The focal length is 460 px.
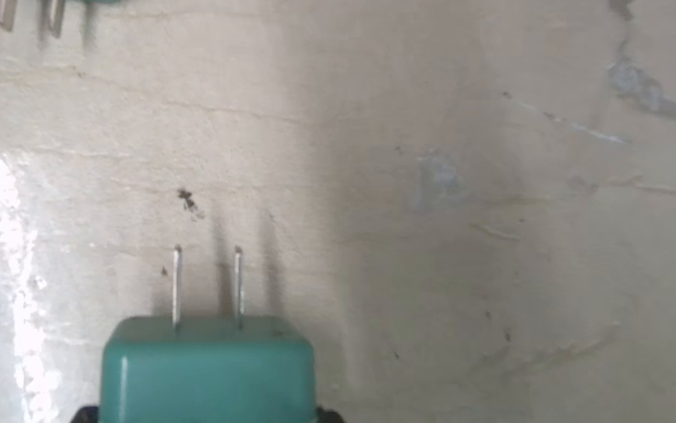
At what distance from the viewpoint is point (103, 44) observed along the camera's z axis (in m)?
0.12

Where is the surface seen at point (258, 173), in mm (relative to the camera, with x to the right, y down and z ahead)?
(-23, -10, 131)

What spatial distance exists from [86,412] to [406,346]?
0.09 meters

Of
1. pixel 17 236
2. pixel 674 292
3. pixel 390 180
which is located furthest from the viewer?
pixel 674 292

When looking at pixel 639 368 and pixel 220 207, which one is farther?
pixel 639 368

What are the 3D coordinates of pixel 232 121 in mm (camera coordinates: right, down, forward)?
(-30, -24, 130)

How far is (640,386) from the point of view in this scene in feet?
0.53

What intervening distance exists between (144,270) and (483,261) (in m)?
0.10

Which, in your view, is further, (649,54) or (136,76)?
(649,54)

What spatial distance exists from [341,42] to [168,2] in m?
0.05

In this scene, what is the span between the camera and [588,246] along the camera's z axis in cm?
16.0

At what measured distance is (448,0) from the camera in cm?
15.4

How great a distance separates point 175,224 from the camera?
12.2 cm

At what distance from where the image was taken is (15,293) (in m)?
0.11

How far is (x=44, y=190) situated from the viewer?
0.364ft

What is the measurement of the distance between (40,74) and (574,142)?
16.0cm

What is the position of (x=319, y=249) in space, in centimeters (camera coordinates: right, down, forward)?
(-0.6, 1.0, 13.5)

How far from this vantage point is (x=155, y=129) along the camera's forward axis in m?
0.12

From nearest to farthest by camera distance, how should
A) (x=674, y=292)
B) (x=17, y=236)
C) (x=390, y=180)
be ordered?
(x=17, y=236) < (x=390, y=180) < (x=674, y=292)

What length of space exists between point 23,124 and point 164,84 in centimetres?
4.1

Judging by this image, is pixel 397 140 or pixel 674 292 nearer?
pixel 397 140

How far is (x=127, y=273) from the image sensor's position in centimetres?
11.7

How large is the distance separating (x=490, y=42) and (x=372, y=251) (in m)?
0.07
